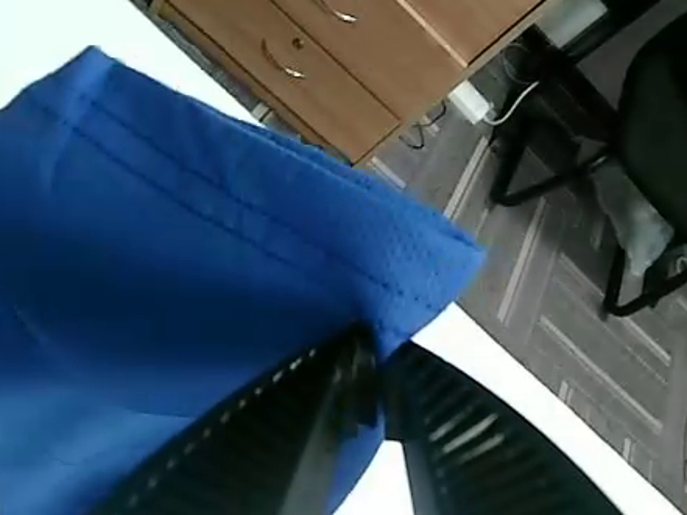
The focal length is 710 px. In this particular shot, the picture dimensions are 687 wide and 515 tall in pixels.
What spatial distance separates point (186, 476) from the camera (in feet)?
0.309

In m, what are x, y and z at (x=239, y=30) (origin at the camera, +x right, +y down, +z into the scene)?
(-0.211, -0.462, 1.441)

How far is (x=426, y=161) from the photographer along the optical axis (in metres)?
1.799

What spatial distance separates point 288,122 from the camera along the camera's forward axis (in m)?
1.548

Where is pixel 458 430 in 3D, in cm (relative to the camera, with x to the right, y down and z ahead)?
(1.7, 2.6, 10.5)

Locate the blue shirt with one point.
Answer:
(136, 276)

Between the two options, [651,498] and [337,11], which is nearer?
[651,498]

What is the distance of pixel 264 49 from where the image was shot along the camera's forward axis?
1.454 m

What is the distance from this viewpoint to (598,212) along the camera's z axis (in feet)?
7.003

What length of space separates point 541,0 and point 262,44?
562mm

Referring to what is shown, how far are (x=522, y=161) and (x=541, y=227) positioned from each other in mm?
205

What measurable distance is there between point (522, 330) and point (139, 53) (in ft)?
4.735

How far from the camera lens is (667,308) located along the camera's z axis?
7.021ft

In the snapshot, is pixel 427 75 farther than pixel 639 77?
No

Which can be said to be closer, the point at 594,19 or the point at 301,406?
the point at 301,406

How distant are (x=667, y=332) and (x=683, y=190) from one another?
23.96 inches

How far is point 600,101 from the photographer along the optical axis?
7.612 ft

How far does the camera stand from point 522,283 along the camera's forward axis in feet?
5.945
